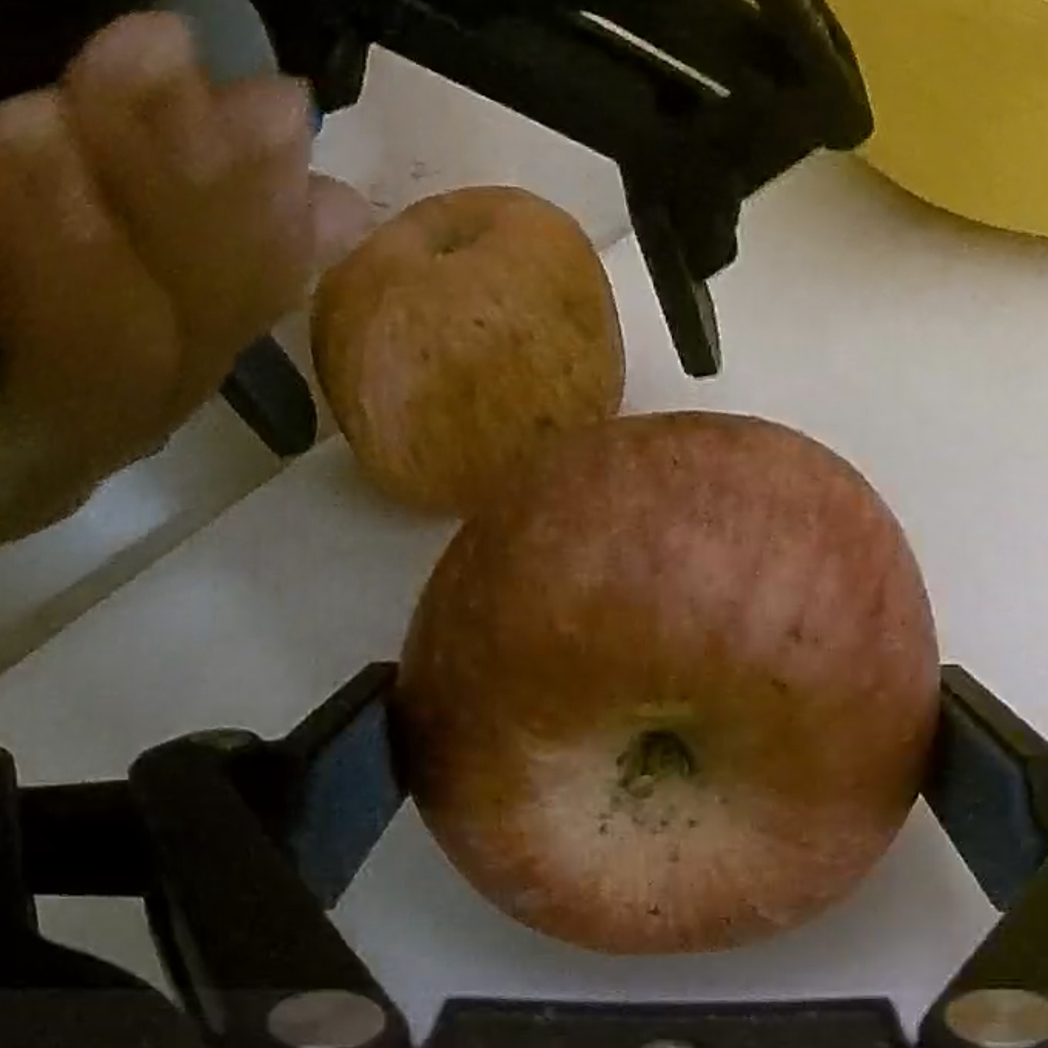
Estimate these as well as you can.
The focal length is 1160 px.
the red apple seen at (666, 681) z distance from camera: 10.9 centimeters
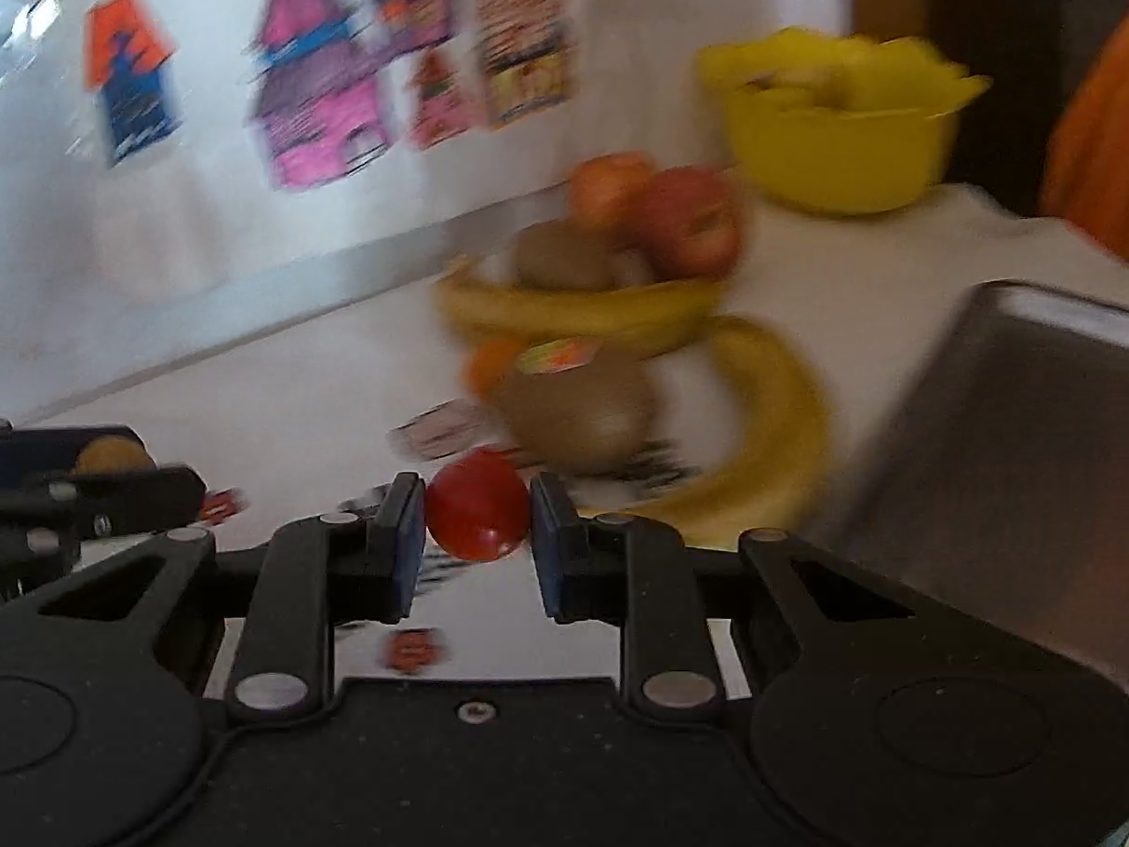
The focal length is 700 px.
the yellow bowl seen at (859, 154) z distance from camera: 40.7 centimeters
